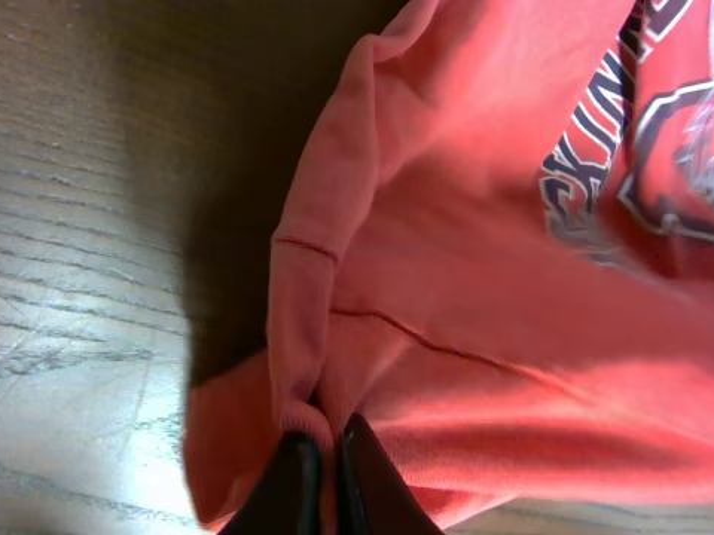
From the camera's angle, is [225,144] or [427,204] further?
[427,204]

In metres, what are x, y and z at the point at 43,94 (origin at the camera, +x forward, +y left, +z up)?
(0.144, 0.098, 0.054)

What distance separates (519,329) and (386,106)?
0.11 m

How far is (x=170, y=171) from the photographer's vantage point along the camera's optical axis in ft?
0.54

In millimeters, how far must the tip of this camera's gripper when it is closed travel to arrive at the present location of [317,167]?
89

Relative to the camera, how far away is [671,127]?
227 millimetres

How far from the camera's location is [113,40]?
14.8cm

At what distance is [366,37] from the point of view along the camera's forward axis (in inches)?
6.70

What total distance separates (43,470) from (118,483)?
0.090 feet

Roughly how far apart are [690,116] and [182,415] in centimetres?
26.1

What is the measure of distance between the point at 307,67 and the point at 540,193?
113 millimetres

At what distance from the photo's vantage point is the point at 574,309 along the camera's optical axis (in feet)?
0.73

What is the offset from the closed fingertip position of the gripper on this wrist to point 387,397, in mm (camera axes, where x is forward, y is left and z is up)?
(90, -18, -16)

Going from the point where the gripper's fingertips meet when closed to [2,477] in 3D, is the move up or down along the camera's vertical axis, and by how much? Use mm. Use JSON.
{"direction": "down", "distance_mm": 43}

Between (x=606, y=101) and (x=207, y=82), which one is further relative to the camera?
(x=606, y=101)

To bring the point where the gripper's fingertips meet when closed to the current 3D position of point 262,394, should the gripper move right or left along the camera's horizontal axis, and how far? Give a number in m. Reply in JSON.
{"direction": "left", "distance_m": 0.029}

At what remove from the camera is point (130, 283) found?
0.552 ft

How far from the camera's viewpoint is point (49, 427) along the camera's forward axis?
170 mm

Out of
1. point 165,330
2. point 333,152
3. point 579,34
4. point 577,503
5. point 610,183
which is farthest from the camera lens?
point 577,503

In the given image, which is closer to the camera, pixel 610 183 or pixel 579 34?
pixel 579 34

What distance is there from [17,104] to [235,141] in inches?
2.67

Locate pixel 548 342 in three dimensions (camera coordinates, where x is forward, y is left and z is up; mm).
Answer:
(217, -84, -33)

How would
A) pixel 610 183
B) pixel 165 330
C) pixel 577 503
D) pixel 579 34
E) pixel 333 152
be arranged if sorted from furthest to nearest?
1. pixel 577 503
2. pixel 610 183
3. pixel 579 34
4. pixel 165 330
5. pixel 333 152

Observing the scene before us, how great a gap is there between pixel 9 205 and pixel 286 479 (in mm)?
139

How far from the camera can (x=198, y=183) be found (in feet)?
0.55

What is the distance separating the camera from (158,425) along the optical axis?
18.6 cm

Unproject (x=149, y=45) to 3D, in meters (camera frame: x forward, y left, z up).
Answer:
(0.152, 0.067, 0.072)
